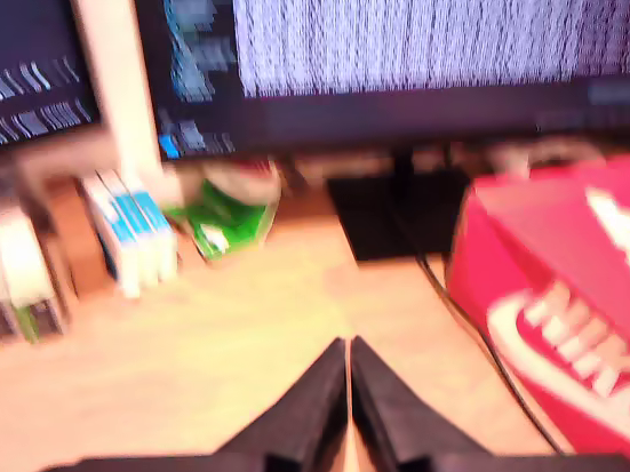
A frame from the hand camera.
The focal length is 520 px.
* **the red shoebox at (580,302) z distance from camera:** 35.1 centimetres.
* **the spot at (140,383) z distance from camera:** 42.8 centimetres.
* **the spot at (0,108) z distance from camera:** 45.2 centimetres.
